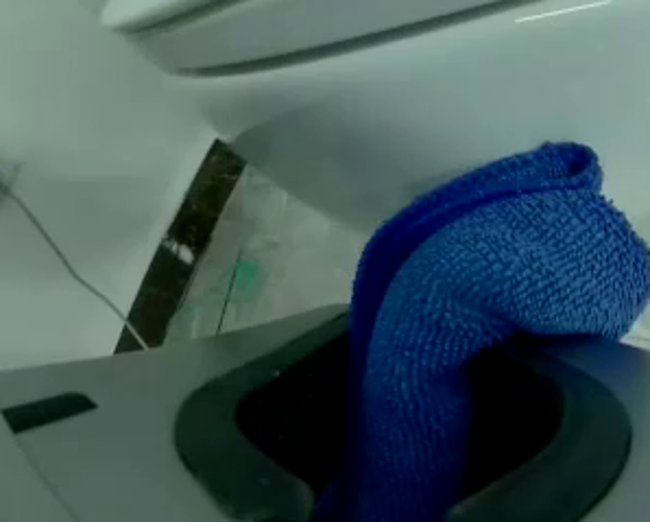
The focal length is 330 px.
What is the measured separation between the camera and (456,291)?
0.248 ft

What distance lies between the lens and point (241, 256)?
0.65 meters

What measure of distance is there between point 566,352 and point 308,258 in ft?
1.66

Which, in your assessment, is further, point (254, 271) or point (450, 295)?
point (254, 271)

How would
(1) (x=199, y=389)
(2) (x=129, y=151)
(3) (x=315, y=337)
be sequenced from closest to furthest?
(1) (x=199, y=389) → (3) (x=315, y=337) → (2) (x=129, y=151)

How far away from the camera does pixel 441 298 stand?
7.6cm

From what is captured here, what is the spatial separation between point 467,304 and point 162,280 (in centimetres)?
68.0

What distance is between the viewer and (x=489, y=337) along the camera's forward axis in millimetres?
75

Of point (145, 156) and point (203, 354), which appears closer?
point (203, 354)

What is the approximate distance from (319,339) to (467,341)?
0.04m

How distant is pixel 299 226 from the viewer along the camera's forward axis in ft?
1.96

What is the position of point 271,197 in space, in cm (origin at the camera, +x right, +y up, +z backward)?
(-10.7, 12.0, -65.4)

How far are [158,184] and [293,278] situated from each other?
310 millimetres

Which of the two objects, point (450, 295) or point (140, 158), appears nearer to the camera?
point (450, 295)

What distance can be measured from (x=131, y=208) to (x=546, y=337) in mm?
661

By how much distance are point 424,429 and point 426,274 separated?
38 millimetres

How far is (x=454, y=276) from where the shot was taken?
7.5cm

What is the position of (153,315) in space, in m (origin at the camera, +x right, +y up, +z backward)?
(-0.333, -0.117, -0.667)

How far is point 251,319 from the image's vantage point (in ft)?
1.95

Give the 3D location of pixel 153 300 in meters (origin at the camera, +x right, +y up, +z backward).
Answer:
(-0.329, -0.087, -0.658)

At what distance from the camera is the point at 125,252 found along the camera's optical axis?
0.60 metres

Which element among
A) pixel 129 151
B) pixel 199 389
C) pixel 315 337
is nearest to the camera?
pixel 199 389

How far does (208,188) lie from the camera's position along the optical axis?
675 mm
